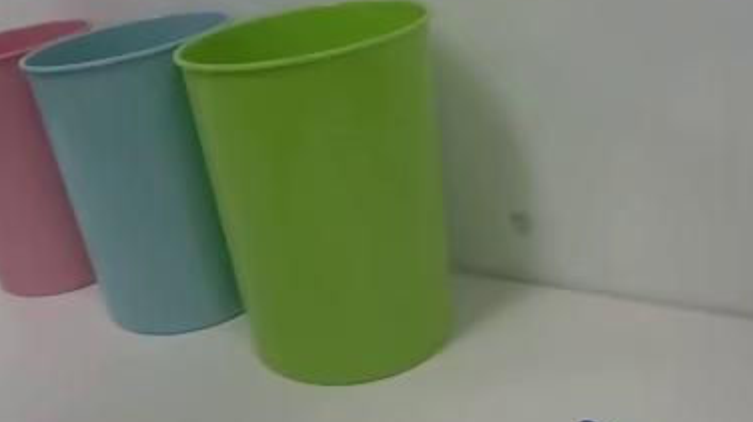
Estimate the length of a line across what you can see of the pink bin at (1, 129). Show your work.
Actual size ~ 25.1 cm
Edges: (1, 33), (3, 287)
Apparent size = sqrt((3 - 1)**2 + (287 - 33)**2) = 254 px
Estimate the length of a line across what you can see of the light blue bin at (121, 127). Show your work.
Actual size ~ 26.5 cm
Edges: (121, 24), (177, 331)
Apparent size = sqrt((177 - 121)**2 + (331 - 24)**2) = 312 px
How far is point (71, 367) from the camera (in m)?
0.61
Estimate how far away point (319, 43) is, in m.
0.57
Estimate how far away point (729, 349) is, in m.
0.49
